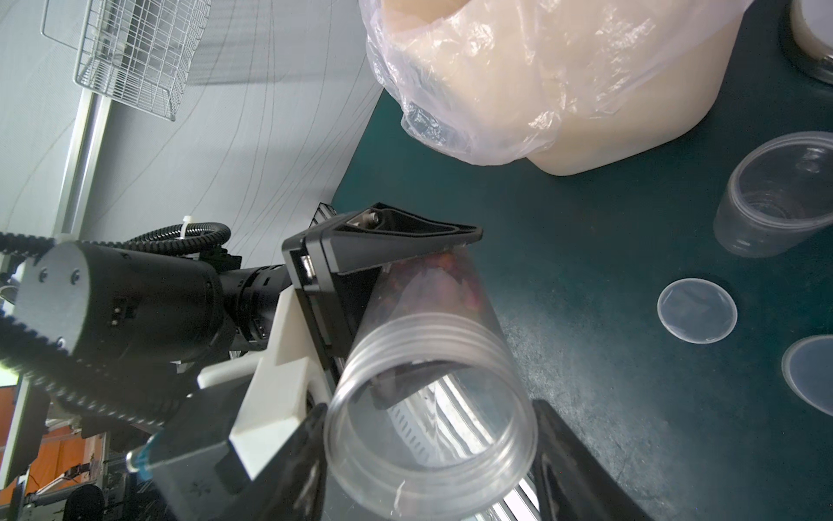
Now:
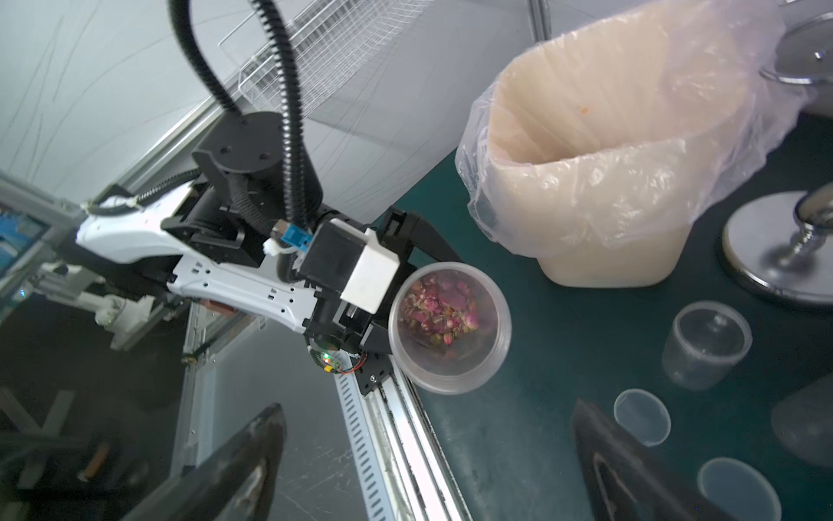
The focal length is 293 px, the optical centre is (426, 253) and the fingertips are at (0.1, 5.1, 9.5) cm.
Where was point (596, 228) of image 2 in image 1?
[578, 87]
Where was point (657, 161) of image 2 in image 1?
out of view
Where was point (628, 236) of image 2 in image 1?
[635, 80]
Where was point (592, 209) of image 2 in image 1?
[564, 55]
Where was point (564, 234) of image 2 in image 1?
[533, 115]
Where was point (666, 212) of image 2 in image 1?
[696, 7]
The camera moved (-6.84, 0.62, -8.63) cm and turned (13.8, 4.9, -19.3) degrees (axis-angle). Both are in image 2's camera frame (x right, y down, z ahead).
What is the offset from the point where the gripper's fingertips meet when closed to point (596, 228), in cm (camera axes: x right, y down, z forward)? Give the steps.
In image 1: (578, 87)
Lens distortion: small
Without the rotation = (578, 87) rotated by (-13.8, -4.9, 19.3) degrees = (567, 221)
Shift in x = 567 − 596 = -29 px
Pixels from centre = 567 − 426 = 141 px
Depth = (focal length × move right − pixels from centre × move ahead) / shift = (293 × (-6.84) − 141 × (-8.63)) / (-29) = (-2004.12 − (-1216.83)) / (-29) = -787.29 / (-29) = 27.1 cm
Right of the camera ≈ 15.7 cm
Down from the camera ≈ -2.1 cm
From the fingertips = (right, down, depth) − fingertips = (15.7, -2.1, 27.1) − (0.1, 5.1, 9.5) = (15.6, -7.2, 17.6) cm
Would the fingertips close on that exact spot? no
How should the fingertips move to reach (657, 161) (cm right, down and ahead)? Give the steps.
In image 1: out of view, so can't triangulate
Depth ≈ 22.1 cm
Right of the camera ≈ 17.5 cm
Down from the camera ≈ -6.5 cm
From the fingertips = (right, down, depth) − fingertips = (17.5, -6.5, 22.1) − (0.1, 5.1, 9.5) = (17.4, -11.6, 12.6) cm
Would the fingertips close on that exact spot? no
